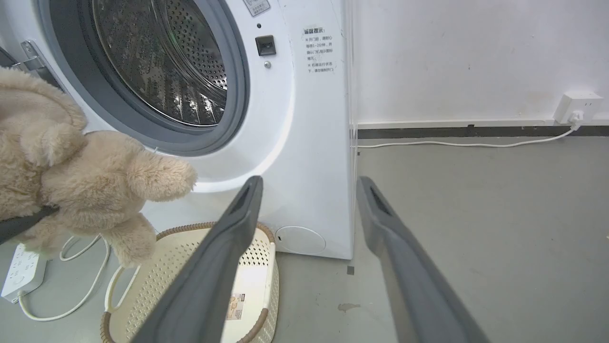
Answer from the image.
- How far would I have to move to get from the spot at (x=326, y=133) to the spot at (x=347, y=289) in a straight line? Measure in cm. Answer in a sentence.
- The straight-line distance between the spot at (x=326, y=133) and the spot at (x=347, y=289) is 37 centimetres.
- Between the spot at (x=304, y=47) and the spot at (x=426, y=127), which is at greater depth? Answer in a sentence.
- From the camera's viewpoint, the farther of the spot at (x=304, y=47) and the spot at (x=426, y=127) is the spot at (x=426, y=127).
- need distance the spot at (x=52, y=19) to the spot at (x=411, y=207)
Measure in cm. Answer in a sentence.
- As the crow flies, the spot at (x=52, y=19) to the spot at (x=411, y=207) is 82 centimetres.
